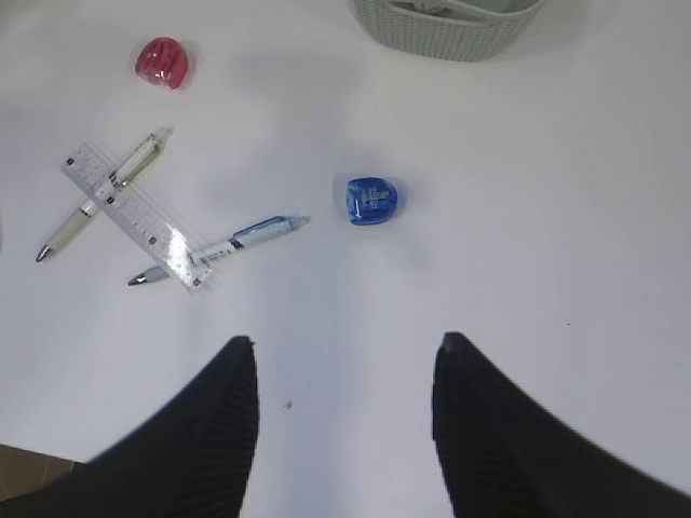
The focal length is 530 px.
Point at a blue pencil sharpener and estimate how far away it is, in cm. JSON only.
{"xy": [373, 199], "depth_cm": 41.6}
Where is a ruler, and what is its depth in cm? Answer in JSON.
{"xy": [131, 209], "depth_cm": 43.9}
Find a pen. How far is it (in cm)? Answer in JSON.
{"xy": [279, 226], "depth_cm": 42.5}
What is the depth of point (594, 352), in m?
0.40
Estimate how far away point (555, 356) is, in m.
0.40
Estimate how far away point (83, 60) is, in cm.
47.1
